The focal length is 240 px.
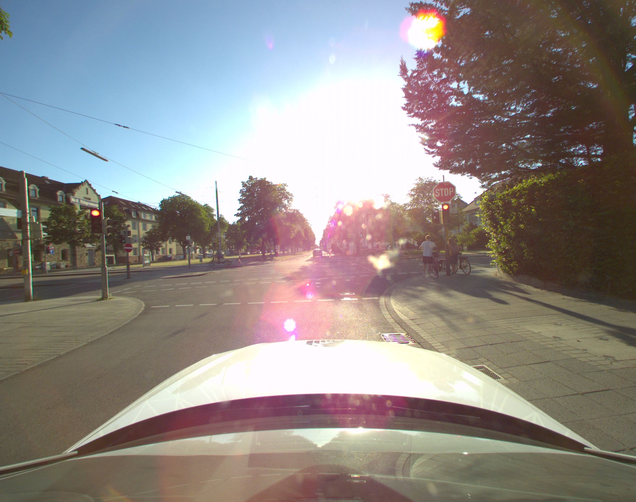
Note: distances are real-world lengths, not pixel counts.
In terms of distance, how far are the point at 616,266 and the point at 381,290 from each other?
5.41 metres

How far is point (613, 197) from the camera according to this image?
15.1 feet

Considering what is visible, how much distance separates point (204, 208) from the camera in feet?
202

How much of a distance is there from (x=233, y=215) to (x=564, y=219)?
1458 inches

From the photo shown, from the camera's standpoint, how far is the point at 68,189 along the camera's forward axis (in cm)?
4664

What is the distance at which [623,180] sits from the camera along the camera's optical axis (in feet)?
15.0

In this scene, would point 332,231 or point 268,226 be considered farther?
point 332,231

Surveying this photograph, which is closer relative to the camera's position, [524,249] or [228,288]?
[524,249]

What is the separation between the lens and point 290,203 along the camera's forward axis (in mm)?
48574

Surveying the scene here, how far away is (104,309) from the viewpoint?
6.61 metres

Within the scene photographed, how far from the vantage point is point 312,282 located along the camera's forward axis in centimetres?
1077

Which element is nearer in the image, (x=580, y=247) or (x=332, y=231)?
(x=580, y=247)

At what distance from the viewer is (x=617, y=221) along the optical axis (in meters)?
4.61

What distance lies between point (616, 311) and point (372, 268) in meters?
11.5

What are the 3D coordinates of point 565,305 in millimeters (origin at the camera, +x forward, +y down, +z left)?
(4775, 1114, -4875)

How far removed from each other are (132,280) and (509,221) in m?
18.8

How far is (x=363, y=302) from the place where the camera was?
6734 mm

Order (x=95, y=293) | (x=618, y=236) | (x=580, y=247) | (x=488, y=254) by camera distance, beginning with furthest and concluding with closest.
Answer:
(x=95, y=293)
(x=488, y=254)
(x=580, y=247)
(x=618, y=236)

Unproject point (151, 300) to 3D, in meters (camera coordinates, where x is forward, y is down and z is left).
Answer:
(8.05, 1.70, 5.79)

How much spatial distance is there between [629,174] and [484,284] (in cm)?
391

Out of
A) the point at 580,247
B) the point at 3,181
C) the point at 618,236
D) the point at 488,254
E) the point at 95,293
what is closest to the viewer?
the point at 618,236

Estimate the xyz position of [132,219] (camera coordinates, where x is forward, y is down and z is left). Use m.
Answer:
(60.35, -7.42, 48.30)

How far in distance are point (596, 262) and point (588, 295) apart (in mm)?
790
